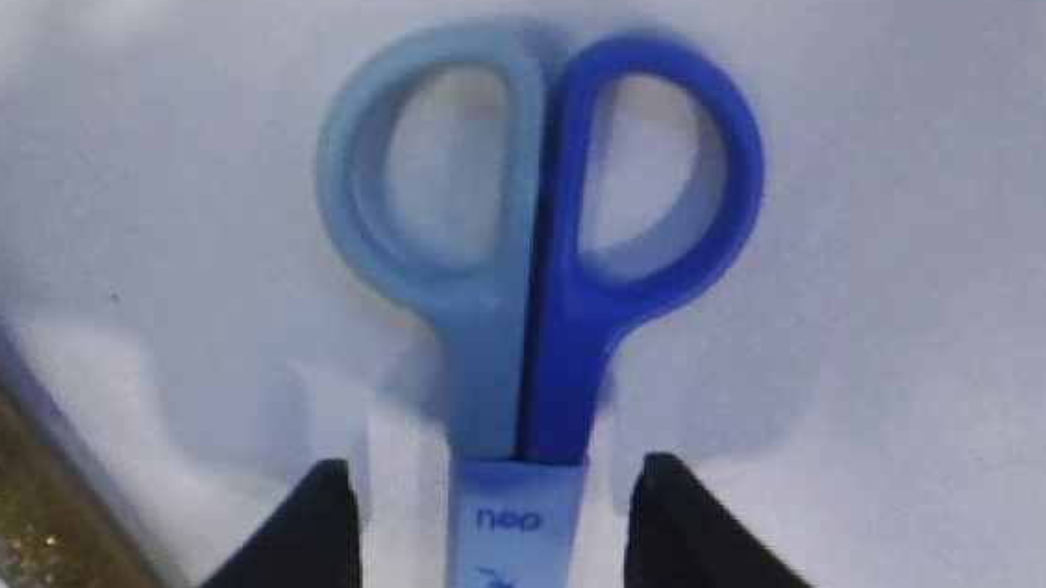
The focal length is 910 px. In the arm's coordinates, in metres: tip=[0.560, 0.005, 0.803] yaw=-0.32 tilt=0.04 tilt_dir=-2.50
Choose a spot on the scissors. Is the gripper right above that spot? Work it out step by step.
Scissors: at (521, 418)
Where the gripper would land: (489, 483)
Offset right in the image: about 0.004 m
Offset up in the image: about 0.010 m
Image right, in the arm's axes = (cos(yaw), sin(yaw)) = (cos(-0.32), sin(-0.32)) = (0.949, -0.315)
Image up, in the arm's axes = (-sin(yaw), cos(yaw)) = (0.315, 0.949)
Move = offset right * image right + offset up * image up = 0.004 * (0.949, -0.315) + 0.010 * (0.315, 0.949) = (0.007, 0.008) m
New position = tip + move = (0.560, 0.005) + (0.007, 0.008) = (0.567, 0.013) m
Length of the move = sqrt(0.007^2 + 0.008^2) = 0.011 m
Lined up (within 0.02 m)? 0.011 < 0.02, so yes
